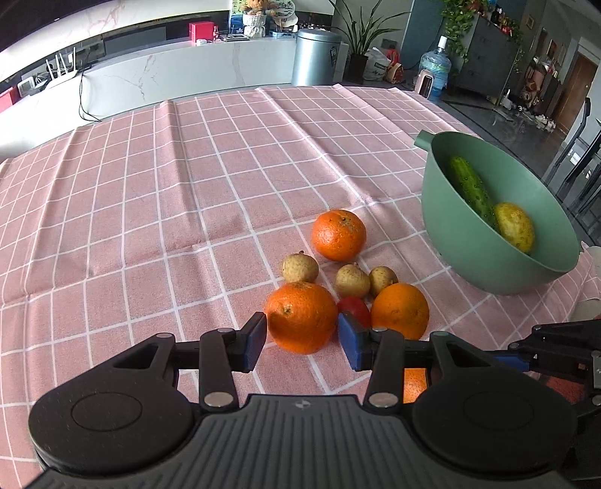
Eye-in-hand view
closer: the spot at (387, 112) or the spot at (430, 203) = The spot at (430, 203).
viewer distance to the spot at (424, 363) = 8.7 centimeters.
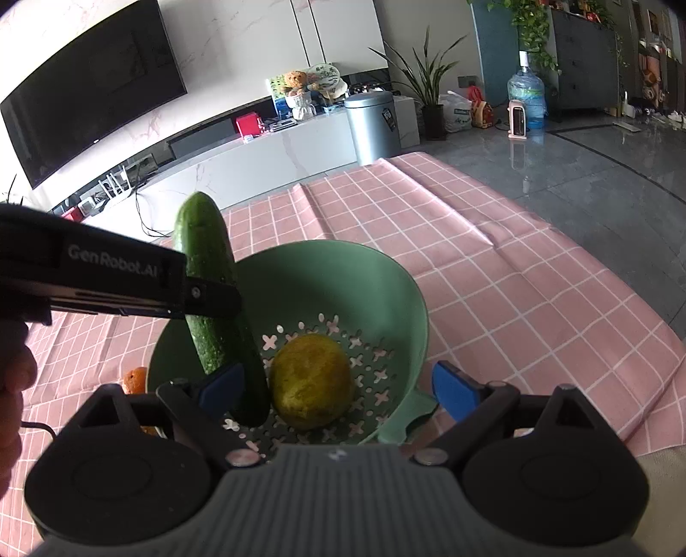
closer: the spot at (528, 188) or the spot at (431, 45) = The spot at (528, 188).
viewer distance to the spot at (349, 55) = 156.7 centimeters.
